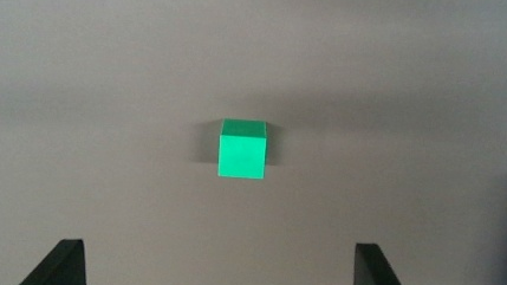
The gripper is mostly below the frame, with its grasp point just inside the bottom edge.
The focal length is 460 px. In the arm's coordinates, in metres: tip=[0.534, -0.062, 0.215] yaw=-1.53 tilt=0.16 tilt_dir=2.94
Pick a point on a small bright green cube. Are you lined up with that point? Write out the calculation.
Small bright green cube: at (241, 137)
Where the gripper would land: (244, 123)
Offset right in the picture ≈ -0.002 m
Offset up in the picture ≈ -0.006 m
Picture right, in the arm's axes = (cos(yaw), sin(yaw)) = (cos(-1.53), sin(-1.53)) = (0.041, -0.999)
Picture up, in the arm's axes = (-sin(yaw), cos(yaw)) = (0.999, 0.041)
Move = offset right * picture right + offset up * picture up = -0.002 * (0.041, -0.999) + (-0.006) * (0.999, 0.041) = (-0.006, 0.002) m
Target = tip + move = (0.534, -0.062) + (-0.006, 0.002) = (0.528, -0.060) m
Distance to move = sqrt((-0.006)^2 + 0.002^2) = 0.006 m
Lined up (within 0.02 m)? 0.006 < 0.02, so yes
